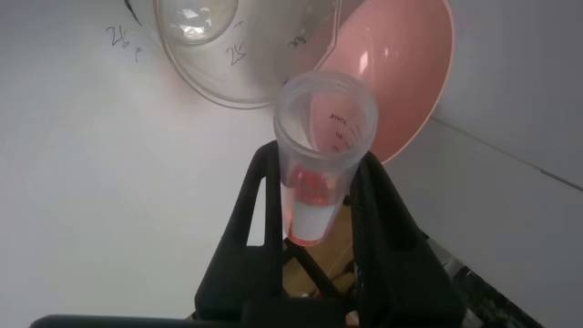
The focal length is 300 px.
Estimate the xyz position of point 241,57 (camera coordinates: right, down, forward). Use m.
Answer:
(-0.037, -0.085, 0.229)

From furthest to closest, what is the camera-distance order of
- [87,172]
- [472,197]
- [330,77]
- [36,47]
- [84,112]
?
1. [472,197]
2. [87,172]
3. [84,112]
4. [36,47]
5. [330,77]

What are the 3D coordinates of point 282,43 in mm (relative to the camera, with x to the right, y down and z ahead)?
(-5, -101, 240)

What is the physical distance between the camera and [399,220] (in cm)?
8.7

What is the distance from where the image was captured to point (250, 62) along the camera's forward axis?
0.23 metres

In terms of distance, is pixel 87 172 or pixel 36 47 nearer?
pixel 36 47

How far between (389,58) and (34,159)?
29.0 centimetres

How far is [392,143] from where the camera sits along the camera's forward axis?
0.922 ft

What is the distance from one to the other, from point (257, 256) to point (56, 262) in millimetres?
246

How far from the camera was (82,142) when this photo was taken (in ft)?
0.66

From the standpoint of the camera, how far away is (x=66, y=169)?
20.5 centimetres

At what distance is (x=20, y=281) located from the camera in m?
0.23

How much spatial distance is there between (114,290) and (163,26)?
24.7cm

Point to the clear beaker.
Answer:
(231,46)

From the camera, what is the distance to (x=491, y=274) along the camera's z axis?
558 millimetres

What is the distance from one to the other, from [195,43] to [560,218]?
0.44 metres

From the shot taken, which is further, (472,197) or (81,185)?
(472,197)

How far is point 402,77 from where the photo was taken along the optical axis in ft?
0.92
